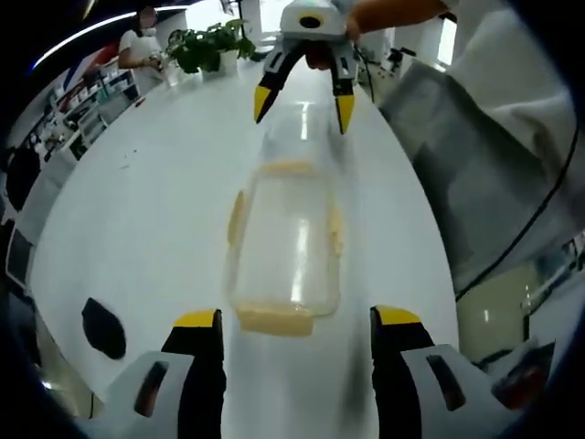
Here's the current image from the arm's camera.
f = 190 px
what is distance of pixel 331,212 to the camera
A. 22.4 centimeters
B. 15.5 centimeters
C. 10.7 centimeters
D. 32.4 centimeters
A
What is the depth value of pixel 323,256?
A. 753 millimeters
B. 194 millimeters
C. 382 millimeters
B
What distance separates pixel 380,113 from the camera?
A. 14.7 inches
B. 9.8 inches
A
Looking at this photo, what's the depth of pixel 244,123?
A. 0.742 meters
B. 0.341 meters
B
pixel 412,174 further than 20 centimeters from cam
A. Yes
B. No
A
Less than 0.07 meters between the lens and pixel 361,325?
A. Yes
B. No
B
